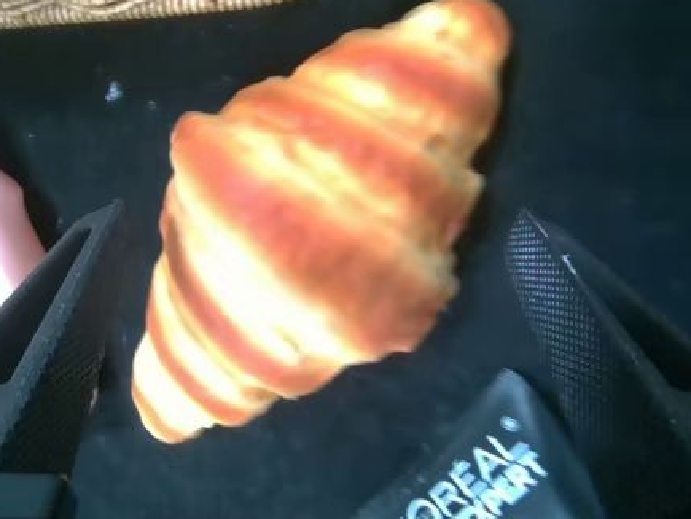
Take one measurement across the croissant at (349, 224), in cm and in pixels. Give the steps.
True size ≈ 7.2 cm
Endpoints: (166, 194), (454, 241)
Size in pixels = √((454 − 166)² + (241 − 194)²) = 292 px
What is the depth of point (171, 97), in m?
0.17
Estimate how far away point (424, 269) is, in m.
0.12
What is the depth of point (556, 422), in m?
0.15
